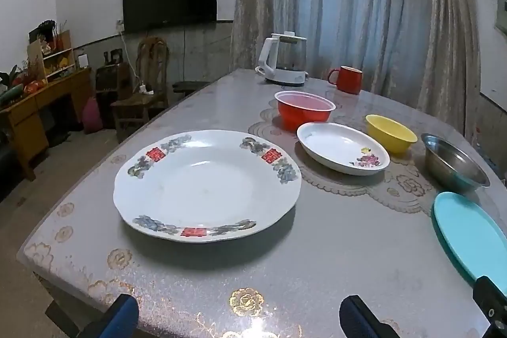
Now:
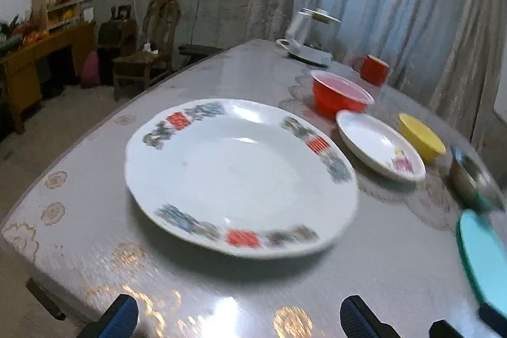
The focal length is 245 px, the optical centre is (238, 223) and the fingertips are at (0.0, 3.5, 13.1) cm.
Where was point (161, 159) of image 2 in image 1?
[143, 186]
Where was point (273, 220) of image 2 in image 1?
[226, 220]
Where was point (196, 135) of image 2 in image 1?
[170, 164]
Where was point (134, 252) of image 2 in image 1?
[124, 255]
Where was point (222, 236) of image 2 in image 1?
[179, 232]
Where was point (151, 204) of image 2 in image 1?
[131, 216]
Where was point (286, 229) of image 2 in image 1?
[234, 224]
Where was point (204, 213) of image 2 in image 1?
[169, 219]
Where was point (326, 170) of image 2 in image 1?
[276, 175]
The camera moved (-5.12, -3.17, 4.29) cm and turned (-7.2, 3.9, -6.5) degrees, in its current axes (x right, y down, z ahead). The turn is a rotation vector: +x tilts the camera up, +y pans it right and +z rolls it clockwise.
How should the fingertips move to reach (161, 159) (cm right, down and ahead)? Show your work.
Same point in image 1: (143, 186)
Lens distortion: too large to triangulate
Depth by eye ≈ 20.1 cm
Right of the camera ≈ -6.7 cm
Down from the camera ≈ -5.5 cm
Offset = (right, down, depth) - fingertips = (-6.7, -5.5, 20.1) - (0.0, 3.5, 13.1) = (-6.7, -9.0, 7.0) cm
Is that point where the fingertips would close? no
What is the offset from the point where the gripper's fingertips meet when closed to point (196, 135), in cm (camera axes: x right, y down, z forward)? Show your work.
Same point in image 1: (170, 164)
Lens distortion: small
With the camera's turn undone = (170, 164) rotated by (7.2, -3.9, 6.5) degrees = (158, 120)
Disparity in x = 158 - 196 = -38 px
Pixels from centre = 158 - 238 = -80 px
Depth = (focal length × move right - pixels from centre × move ahead) / disparity = (245 × (-5.12) - (-80) × 4.29) / (-38) = (-1254.4 - (-343.2)) / (-38) = -911.2 / (-38) = 24.0 cm
Right of the camera ≈ -4.3 cm
Down from the camera ≈ -9.1 cm
Offset = (right, down, depth) - fingertips = (-4.3, -9.1, 24.0) - (0.0, 3.5, 13.1) = (-4.3, -12.6, 10.9) cm
Is that point where the fingertips would close? no
